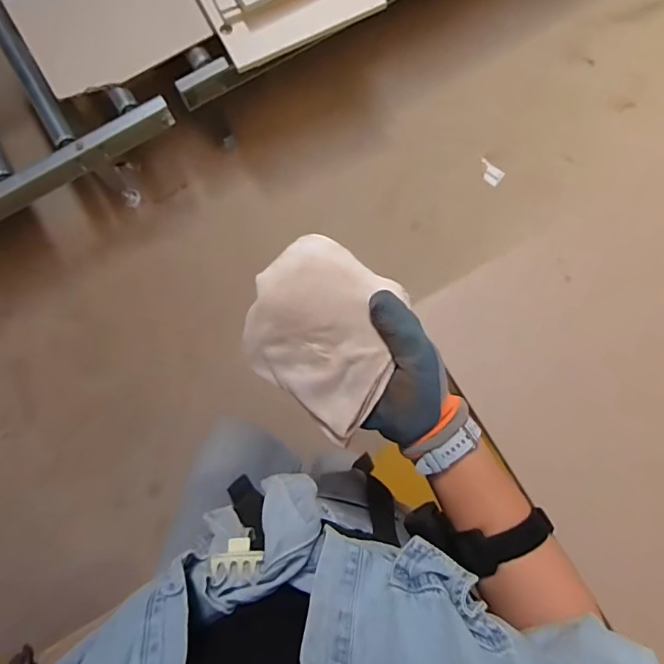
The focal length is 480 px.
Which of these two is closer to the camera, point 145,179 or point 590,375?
point 590,375

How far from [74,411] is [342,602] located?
154.9cm

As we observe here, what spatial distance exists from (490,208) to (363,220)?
40.5 centimetres

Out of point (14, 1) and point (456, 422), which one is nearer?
point (456, 422)

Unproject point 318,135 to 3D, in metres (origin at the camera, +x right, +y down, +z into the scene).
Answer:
(-0.048, -0.699, 1.724)

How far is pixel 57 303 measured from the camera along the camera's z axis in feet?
5.035

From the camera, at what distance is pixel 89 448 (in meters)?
1.571

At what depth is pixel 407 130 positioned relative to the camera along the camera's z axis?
173.2cm

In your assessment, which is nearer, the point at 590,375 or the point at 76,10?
the point at 590,375

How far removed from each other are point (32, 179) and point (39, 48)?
55.5cm

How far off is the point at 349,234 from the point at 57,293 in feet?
3.119

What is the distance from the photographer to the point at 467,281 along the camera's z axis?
0.620 m

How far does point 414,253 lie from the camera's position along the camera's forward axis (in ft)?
4.836

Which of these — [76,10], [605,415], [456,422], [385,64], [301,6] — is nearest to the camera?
[456,422]

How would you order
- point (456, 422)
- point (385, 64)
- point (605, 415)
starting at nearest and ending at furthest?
point (456, 422)
point (605, 415)
point (385, 64)

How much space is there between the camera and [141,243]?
162.0 centimetres

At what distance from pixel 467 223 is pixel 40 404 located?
1.458 meters

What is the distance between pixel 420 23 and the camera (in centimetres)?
179.8

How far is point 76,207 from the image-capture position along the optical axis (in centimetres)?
153.8

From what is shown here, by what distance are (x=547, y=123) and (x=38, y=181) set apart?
157.6 centimetres

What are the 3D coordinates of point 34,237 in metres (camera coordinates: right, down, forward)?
(-0.973, -0.308, 1.583)

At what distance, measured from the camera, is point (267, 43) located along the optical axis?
130.1 cm

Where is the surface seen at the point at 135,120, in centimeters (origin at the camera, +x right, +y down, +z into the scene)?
(-53.0, -56.9, 130.2)
